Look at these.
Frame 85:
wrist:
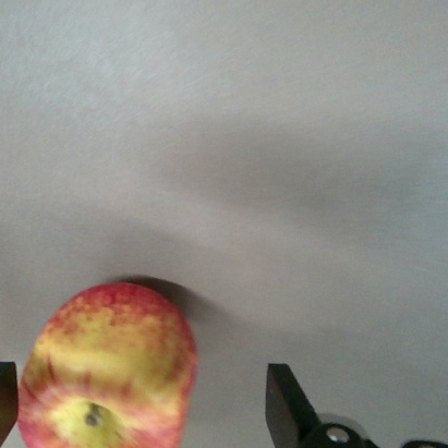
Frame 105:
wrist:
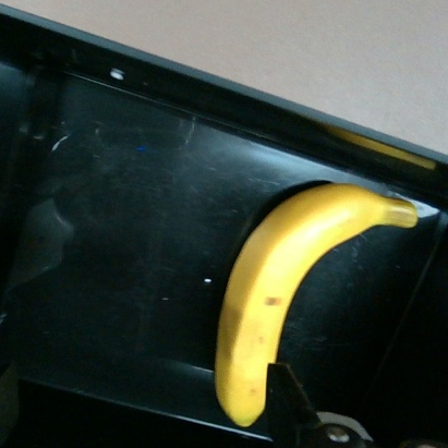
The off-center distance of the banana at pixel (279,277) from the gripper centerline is 7.9 cm right.
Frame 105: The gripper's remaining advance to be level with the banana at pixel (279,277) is 9.8 cm.
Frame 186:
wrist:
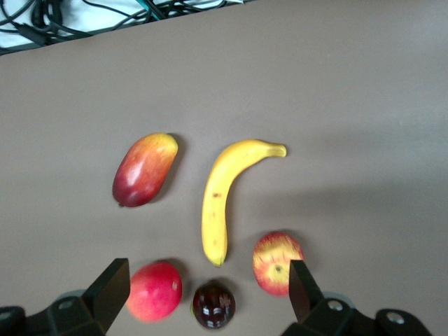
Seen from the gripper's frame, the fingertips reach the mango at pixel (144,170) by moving 9.8 cm left, 4.7 cm up and 20.0 cm forward.
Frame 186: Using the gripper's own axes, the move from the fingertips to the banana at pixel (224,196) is 0.7 cm right, 1.2 cm up and 19.6 cm forward.
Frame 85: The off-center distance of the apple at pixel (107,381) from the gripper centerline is 1.0 cm left.
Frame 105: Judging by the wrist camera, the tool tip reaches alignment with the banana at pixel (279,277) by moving up.
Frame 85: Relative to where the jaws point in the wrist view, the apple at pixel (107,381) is 1.3 cm up.
